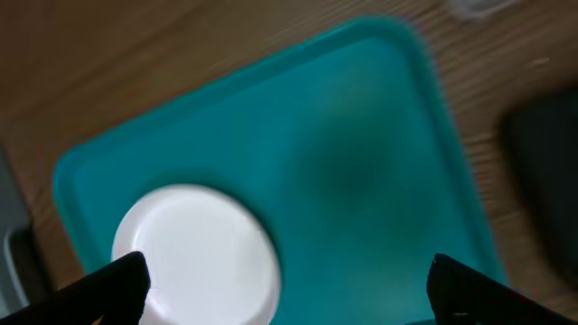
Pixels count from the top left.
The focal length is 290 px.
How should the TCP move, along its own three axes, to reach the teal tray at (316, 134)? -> 0.028 m right, then 0.023 m down, then 0.195 m forward
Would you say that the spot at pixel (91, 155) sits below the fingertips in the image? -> no
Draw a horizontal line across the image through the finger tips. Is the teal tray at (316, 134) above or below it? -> above
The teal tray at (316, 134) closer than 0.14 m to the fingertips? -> no
